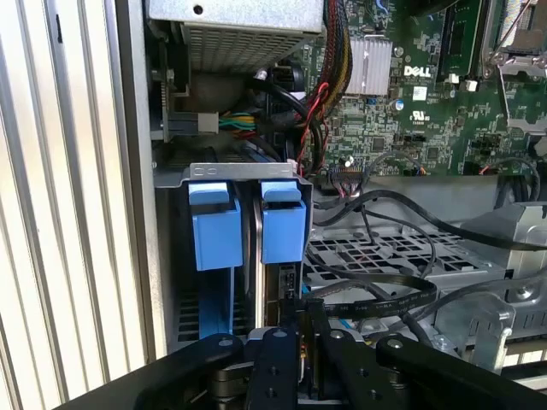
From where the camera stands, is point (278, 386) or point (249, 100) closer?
point (278, 386)

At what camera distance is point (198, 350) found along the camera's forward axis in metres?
0.097

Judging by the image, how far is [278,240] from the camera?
15.7 cm

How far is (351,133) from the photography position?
297 mm

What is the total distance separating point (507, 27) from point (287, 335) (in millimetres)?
350

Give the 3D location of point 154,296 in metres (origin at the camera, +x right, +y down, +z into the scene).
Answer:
(-0.048, 0.035, 0.137)

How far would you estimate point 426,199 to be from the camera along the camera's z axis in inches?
13.75

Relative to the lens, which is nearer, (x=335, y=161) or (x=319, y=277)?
(x=319, y=277)

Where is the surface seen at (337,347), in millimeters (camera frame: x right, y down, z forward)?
(18, 39, 96)

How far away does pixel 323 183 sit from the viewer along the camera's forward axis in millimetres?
308

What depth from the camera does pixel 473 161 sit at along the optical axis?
33.6 cm

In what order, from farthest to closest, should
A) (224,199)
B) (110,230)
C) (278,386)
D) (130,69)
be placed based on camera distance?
1. (110,230)
2. (224,199)
3. (130,69)
4. (278,386)

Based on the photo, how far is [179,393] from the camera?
0.088m

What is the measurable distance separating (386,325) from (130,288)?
218 mm

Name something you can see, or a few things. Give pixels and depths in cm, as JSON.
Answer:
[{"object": "disk", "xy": [257, 257], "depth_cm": 16.2}]

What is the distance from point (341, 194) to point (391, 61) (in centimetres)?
12.1

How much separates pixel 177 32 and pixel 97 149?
0.171 metres

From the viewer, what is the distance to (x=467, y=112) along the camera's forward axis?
318 mm
